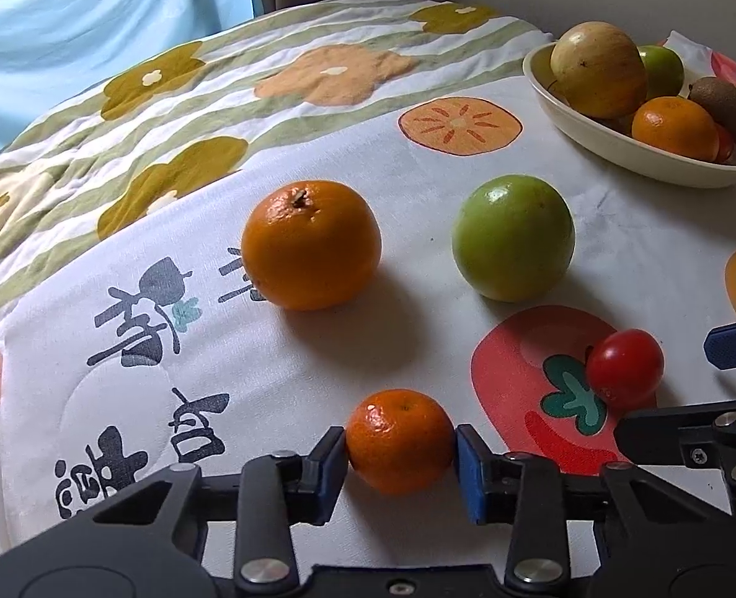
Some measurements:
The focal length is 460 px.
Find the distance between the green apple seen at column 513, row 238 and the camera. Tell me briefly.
The camera is 17.3 centimetres from the green apple seen at column 513, row 238.
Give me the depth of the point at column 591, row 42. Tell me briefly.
The point at column 591, row 42 sits about 24.6 centimetres away.
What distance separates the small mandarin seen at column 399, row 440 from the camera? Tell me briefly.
13.1 centimetres.
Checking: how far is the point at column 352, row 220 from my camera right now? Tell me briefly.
Approximately 19.0 centimetres.
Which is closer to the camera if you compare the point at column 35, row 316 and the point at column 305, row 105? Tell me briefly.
The point at column 35, row 316, it seems.
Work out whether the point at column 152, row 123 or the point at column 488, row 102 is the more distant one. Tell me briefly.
The point at column 152, row 123 is deeper.
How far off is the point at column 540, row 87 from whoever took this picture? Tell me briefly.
That's 26.6 centimetres.
